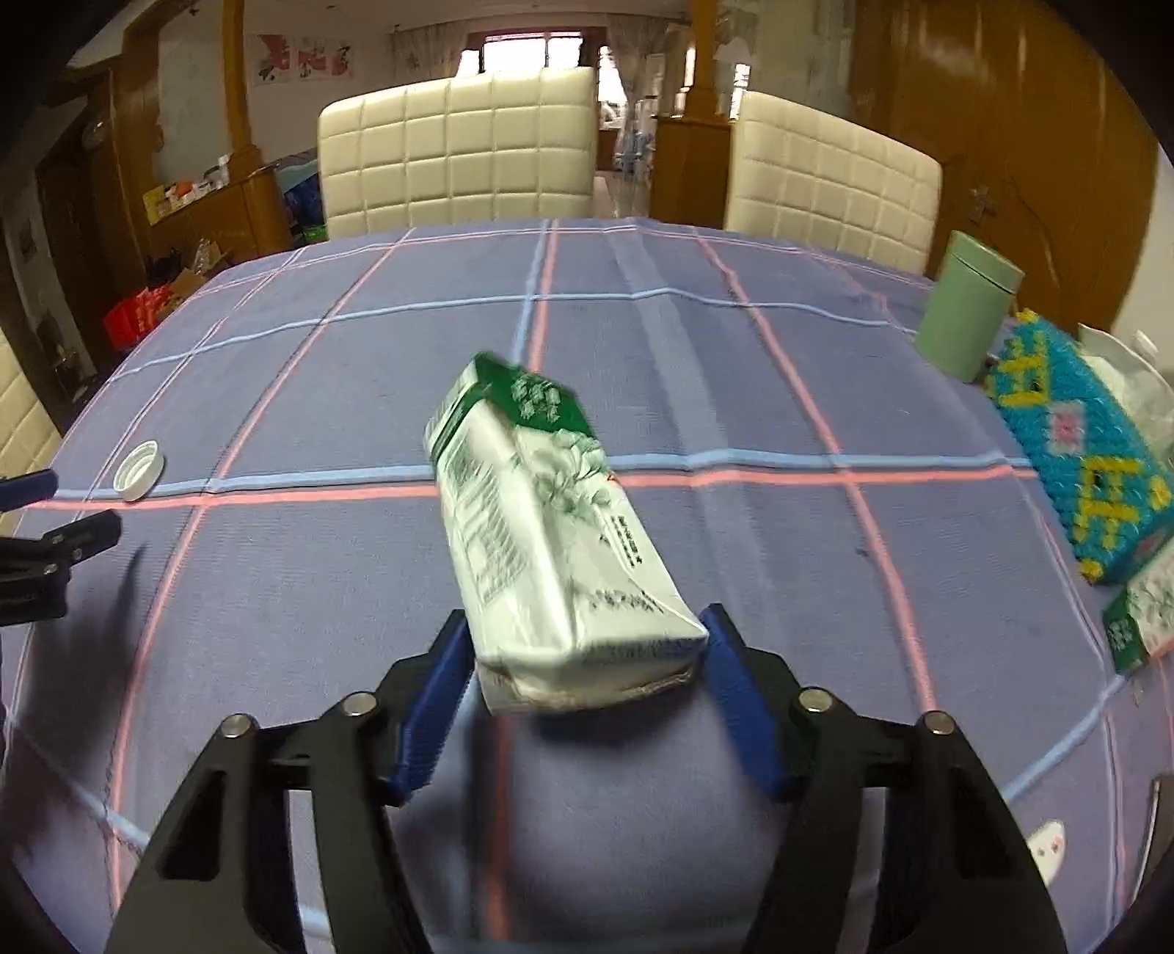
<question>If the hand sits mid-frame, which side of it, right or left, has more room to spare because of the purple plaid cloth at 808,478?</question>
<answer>Left</answer>
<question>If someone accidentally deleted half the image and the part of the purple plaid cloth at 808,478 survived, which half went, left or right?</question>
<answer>Left</answer>
